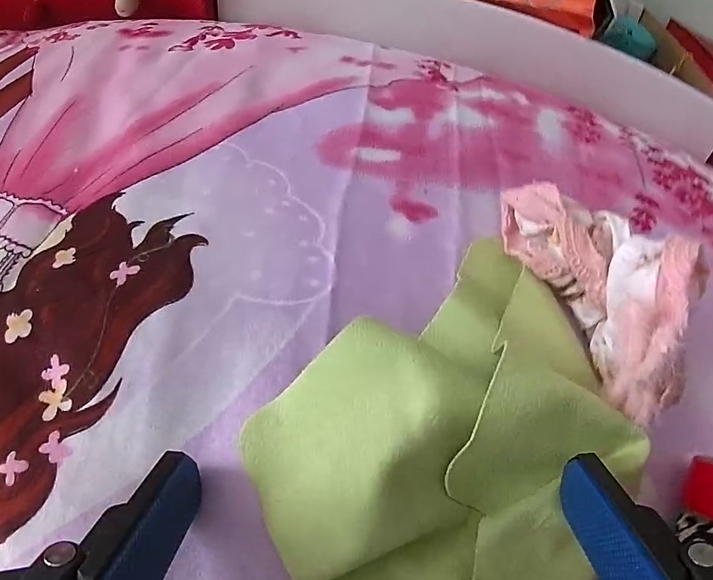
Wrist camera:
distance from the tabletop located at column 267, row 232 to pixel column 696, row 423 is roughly 17.6 centimetres
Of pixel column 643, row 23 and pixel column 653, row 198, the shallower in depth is pixel column 653, row 198.
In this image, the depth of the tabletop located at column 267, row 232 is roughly 16.3 centimetres.
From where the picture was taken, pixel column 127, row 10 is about 30.4 centimetres away.
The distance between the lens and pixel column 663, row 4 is 42.3 centimetres.
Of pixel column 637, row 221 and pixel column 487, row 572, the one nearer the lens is pixel column 487, row 572.
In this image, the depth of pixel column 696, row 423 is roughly 13.5 centimetres.
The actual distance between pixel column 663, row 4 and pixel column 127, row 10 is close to 61.6 centimetres.
